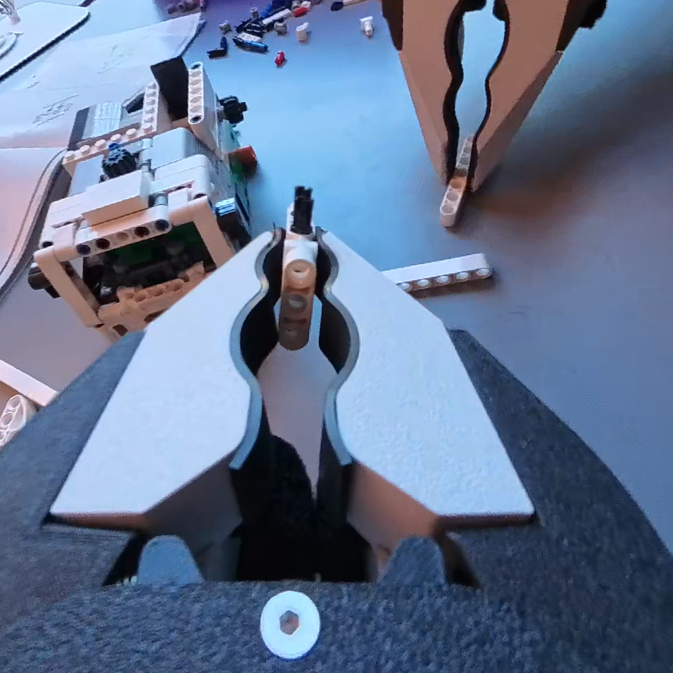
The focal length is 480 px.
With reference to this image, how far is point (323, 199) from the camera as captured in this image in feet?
0.815

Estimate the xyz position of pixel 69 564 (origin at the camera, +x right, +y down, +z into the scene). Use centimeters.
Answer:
(-3.3, 2.7, 5.9)

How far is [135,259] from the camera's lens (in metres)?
0.194

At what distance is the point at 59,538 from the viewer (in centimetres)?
6.1

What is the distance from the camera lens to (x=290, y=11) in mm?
369

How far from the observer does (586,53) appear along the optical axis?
0.869 feet

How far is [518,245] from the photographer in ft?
0.683

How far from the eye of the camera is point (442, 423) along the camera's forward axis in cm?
8.1

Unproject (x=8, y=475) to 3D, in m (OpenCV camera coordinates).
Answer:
(-0.047, 0.019, 0.067)

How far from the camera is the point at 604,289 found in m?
0.190

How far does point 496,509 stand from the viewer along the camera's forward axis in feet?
0.228

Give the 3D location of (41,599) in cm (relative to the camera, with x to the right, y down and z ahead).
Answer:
(-3.4, 2.9, 5.6)
